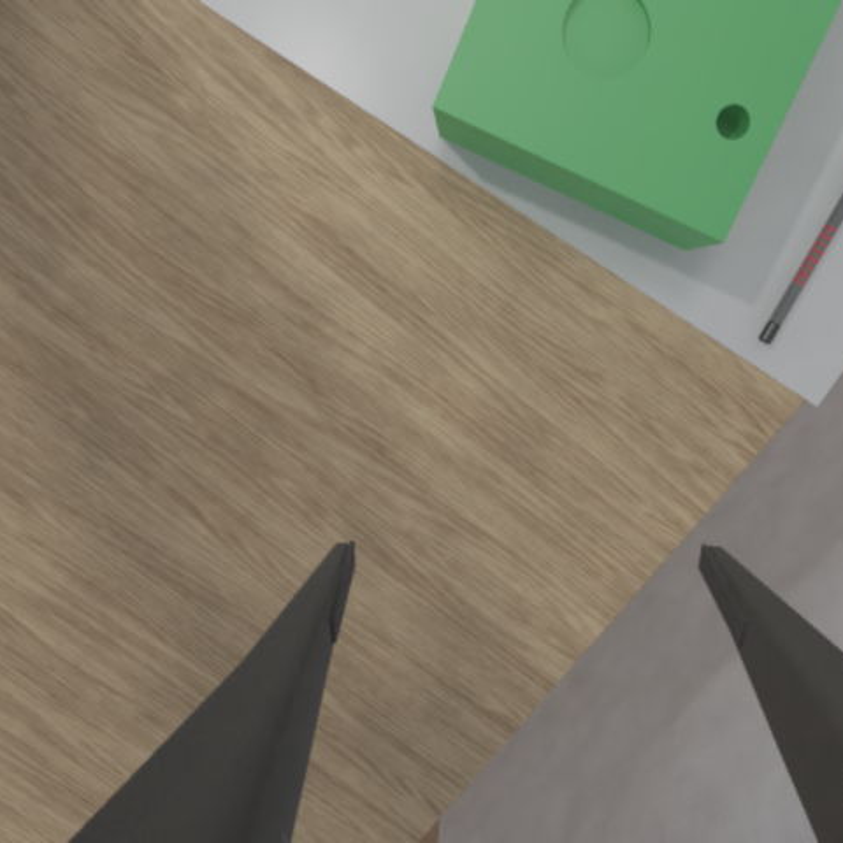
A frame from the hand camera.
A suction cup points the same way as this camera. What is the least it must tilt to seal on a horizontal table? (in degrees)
Around 11 deg.
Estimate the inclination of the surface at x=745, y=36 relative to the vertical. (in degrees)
Around 90 deg.
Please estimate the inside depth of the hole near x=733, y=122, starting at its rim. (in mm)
Around 21 millimetres.
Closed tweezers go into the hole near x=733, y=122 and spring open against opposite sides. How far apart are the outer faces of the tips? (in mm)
Around 17 millimetres.
